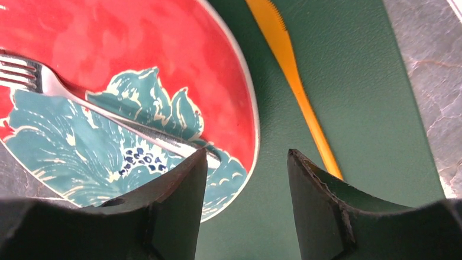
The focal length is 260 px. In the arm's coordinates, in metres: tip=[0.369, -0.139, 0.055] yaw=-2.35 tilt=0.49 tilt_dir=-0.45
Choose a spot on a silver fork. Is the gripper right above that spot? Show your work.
Silver fork: at (26, 74)
Spot straight below the gripper: (254, 132)
Error right in the image: about -0.170 m
Error up in the image: about 0.034 m
Image right, in the arm's axes = (cos(yaw), sin(yaw)) = (cos(-2.35), sin(-2.35)) = (-0.703, -0.711)
Image up, in the arm's axes = (-sin(yaw), cos(yaw)) = (0.711, -0.703)
Move = error right * image right + error up * image up = -0.170 * (-0.703, -0.711) + 0.034 * (0.711, -0.703) = (0.144, 0.097) m
New position = tip + move = (0.369, -0.139) + (0.144, 0.097) = (0.513, -0.042) m
Length of the move = sqrt(0.144^2 + 0.097^2) = 0.174 m
Lined up (within 0.02 m)? 0.174 >= 0.02, so no
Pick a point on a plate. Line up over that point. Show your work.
Plate: at (135, 41)
Spot straight below the gripper: (254, 132)
Error right in the image: about -0.081 m
Error up in the image: about 0.058 m
Image right, in the arm's axes = (cos(yaw), sin(yaw)) = (cos(-2.35), sin(-2.35)) = (-0.703, -0.711)
Image up, in the arm's axes = (-sin(yaw), cos(yaw)) = (0.711, -0.703)
Move = error right * image right + error up * image up = -0.081 * (-0.703, -0.711) + 0.058 * (0.711, -0.703) = (0.098, 0.017) m
New position = tip + move = (0.369, -0.139) + (0.098, 0.017) = (0.467, -0.122) m
Length of the move = sqrt(0.098^2 + 0.017^2) = 0.099 m
Lined up to begin with (within 0.02 m)? 0.099 >= 0.02, so no
